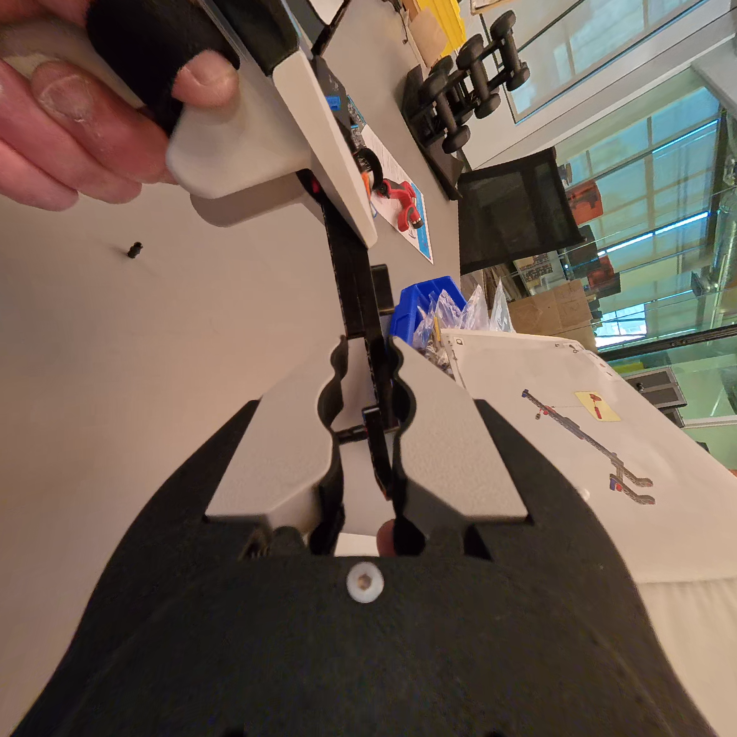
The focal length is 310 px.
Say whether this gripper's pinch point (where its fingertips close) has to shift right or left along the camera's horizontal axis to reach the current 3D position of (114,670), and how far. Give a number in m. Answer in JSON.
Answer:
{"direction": "left", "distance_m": 0.034}

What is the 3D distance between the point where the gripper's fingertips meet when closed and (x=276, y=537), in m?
0.107

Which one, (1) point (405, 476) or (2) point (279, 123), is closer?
(1) point (405, 476)

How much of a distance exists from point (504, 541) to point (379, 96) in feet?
3.154

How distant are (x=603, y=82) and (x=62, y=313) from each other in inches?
226.56

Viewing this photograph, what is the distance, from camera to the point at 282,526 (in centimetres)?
6.0

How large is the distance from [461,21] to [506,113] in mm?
3779

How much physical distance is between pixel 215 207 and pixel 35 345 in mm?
140

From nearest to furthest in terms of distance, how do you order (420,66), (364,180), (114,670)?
(114,670)
(364,180)
(420,66)

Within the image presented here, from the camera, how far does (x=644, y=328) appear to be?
4.881 metres

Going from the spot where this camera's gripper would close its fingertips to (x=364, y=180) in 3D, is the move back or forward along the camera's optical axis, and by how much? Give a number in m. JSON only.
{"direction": "forward", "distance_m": 0.416}

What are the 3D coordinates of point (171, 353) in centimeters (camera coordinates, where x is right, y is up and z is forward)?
(-14.7, 1.1, 23.1)

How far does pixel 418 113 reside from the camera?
32.92 inches

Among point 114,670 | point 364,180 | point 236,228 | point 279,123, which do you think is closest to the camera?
point 114,670

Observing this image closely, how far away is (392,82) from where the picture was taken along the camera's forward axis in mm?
830

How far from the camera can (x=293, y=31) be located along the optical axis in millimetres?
97

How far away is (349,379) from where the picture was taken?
38.6cm

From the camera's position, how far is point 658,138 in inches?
154.06

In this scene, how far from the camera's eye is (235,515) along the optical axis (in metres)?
0.063

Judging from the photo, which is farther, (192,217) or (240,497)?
(192,217)

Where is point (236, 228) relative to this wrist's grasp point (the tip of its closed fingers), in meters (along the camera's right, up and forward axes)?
(-0.131, 0.123, 0.152)

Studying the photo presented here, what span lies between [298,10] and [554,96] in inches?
202.04

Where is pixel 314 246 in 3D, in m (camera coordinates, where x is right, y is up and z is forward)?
(-0.069, 0.156, 0.396)

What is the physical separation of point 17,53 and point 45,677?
0.856 feet

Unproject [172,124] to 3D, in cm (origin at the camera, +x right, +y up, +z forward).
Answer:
(-6.9, 8.6, 10.9)

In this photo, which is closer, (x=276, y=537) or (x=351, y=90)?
(x=276, y=537)

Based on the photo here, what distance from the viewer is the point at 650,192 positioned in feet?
14.428
